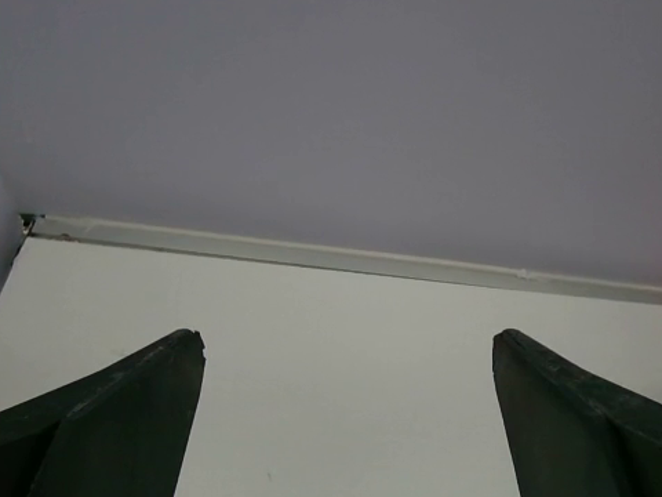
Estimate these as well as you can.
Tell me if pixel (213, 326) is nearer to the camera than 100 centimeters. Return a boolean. True
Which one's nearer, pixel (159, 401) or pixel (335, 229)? Pixel (159, 401).
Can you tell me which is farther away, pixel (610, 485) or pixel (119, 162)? Pixel (119, 162).
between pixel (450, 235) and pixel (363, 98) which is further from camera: Pixel (450, 235).
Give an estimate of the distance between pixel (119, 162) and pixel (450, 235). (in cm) Around 38.6 centimeters.
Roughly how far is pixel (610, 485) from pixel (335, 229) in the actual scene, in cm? Around 58.9 centimeters.
